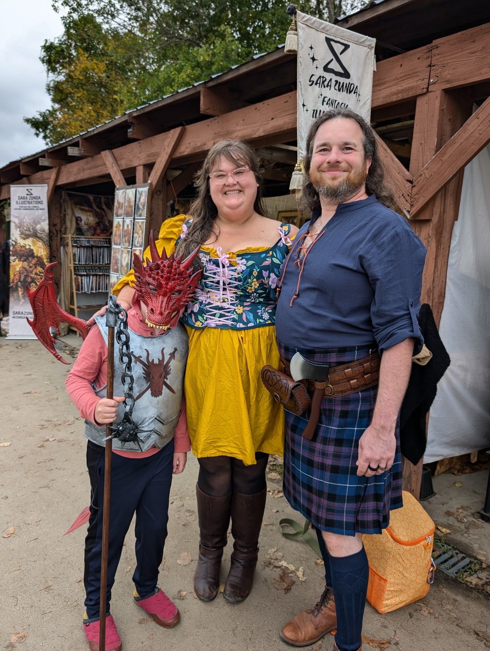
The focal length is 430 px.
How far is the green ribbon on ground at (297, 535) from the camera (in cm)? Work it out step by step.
Opposite edges: (280, 520), (321, 557)
Real size ~ 34.8 cm
Size in pixels = sqrt((321 - 280)**2 + (557 - 520)**2) = 55 px
Depth = focal length * real size / size in pixels = 430 * 34.8 / 55 = 272.1 cm
